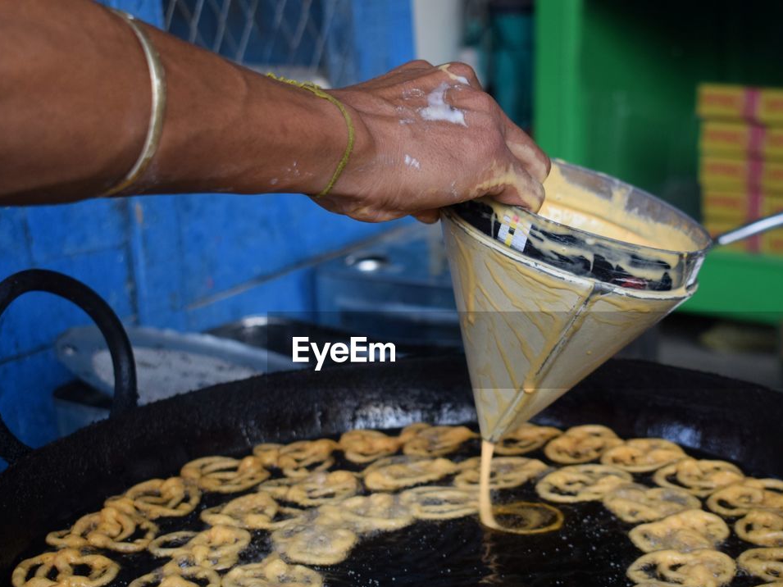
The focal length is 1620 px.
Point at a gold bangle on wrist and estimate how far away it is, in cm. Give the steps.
Location: (155, 106)
Opposite edges: (134, 182), (136, 20)
Size in pixels = √((136 - 134)² + (182 - 20)²) = 162 px
Real size ≈ 6.9 cm
Distance from the camera = focal length × real size / size in pixels = 1620 × 6.9 / 162 = 69.0 cm
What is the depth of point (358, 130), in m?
0.772
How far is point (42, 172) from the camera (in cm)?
67.9
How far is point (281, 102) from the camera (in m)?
0.747
